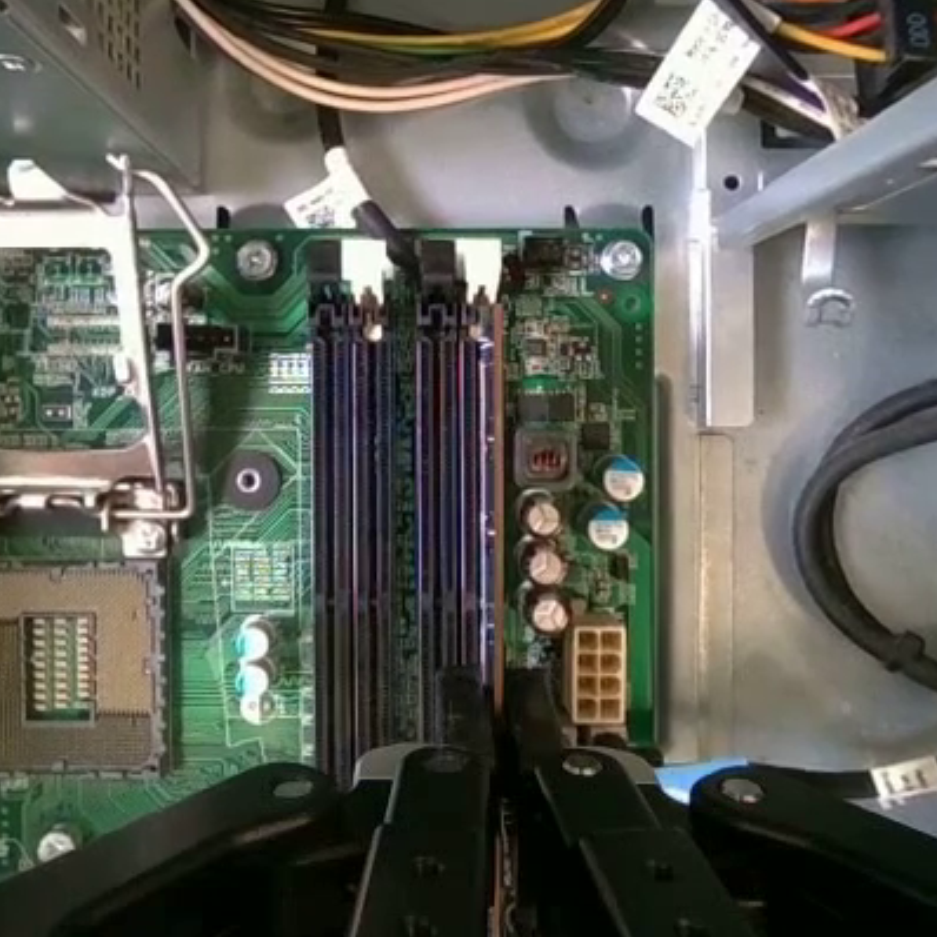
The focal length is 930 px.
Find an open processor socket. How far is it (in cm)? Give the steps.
Location: (64, 660)
Endpoints: (60, 568), (60, 768)
Apparent span = 768 - 568 = 200 px
Physical span ≈ 4.0 cm
Distance from the camera = focal length * physical span / apparent span = 930 * 4.0 / 200 = 18.6 cm
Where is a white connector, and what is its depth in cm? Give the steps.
Location: (592, 674)
Endpoints: (594, 615), (594, 731)
Apparent span = 731 - 615 = 116 px
Physical span ≈ 2.1 cm
Distance from the camera = focal length * physical span / apparent span = 930 * 2.1 / 116 = 16.8 cm
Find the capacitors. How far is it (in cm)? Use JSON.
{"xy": [547, 568], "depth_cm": 17.2}
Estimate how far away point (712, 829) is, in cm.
10.1
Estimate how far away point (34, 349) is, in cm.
18.3
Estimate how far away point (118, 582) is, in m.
0.181
